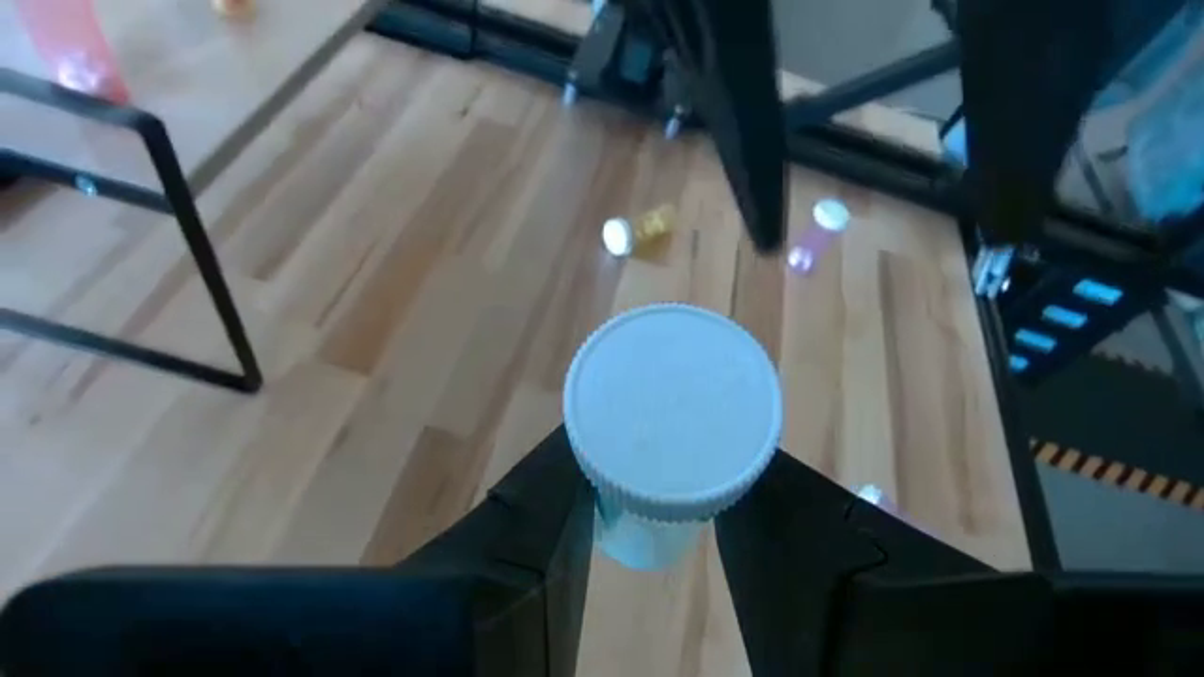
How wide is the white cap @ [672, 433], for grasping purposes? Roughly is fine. 3 centimeters
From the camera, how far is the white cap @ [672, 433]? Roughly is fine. 7 centimeters
